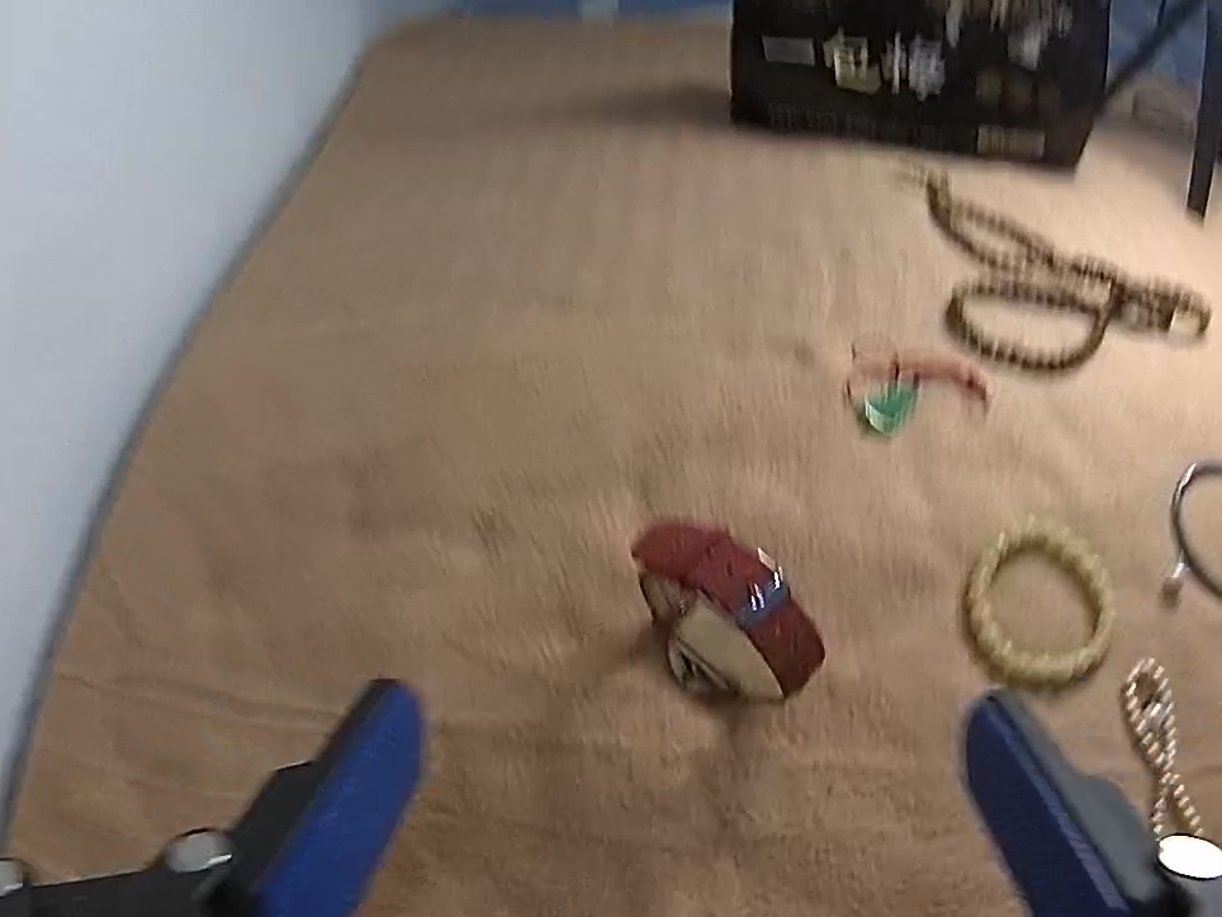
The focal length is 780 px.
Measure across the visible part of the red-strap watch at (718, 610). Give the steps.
True span ~ 6.2 cm
Edge pixels: (663, 520), (777, 704)
Span in the image = sqrt((777 - 663)**2 + (704 - 520)**2) = 216 px
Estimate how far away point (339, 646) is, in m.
0.241
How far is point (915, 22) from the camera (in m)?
0.390
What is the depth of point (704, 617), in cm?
21.1
